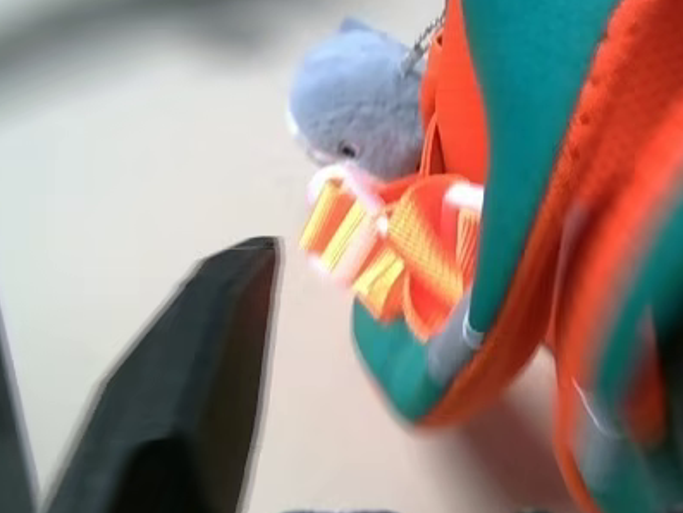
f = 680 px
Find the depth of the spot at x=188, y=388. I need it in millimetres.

approx. 85 mm

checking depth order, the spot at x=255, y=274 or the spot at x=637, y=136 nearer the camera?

the spot at x=637, y=136

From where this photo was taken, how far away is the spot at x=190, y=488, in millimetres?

approx. 86 mm

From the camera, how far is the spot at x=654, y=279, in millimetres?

approx. 94 mm

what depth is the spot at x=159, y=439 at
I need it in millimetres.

approx. 79 mm

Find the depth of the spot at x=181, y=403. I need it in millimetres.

approx. 83 mm

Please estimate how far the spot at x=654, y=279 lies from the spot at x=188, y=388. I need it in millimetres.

approx. 65 mm

